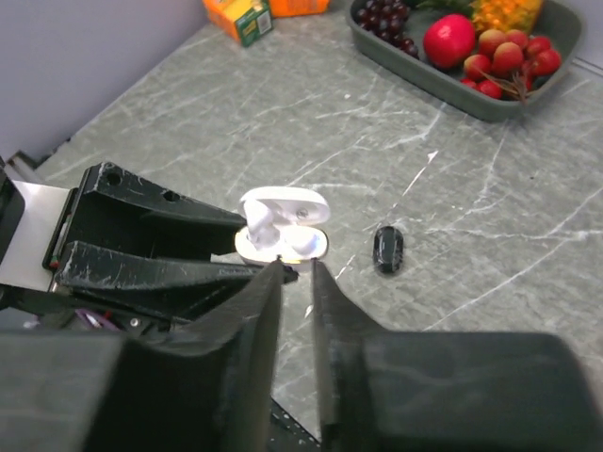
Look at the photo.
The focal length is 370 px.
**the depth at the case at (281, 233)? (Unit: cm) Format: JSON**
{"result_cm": 21.5}

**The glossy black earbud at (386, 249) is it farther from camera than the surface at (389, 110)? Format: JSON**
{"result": false}

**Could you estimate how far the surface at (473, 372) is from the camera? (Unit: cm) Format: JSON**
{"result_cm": 3.2}

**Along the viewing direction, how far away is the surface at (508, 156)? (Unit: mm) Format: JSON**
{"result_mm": 568}

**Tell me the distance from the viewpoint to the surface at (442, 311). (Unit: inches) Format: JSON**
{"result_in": 19.1}

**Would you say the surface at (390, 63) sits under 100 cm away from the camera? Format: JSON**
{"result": true}

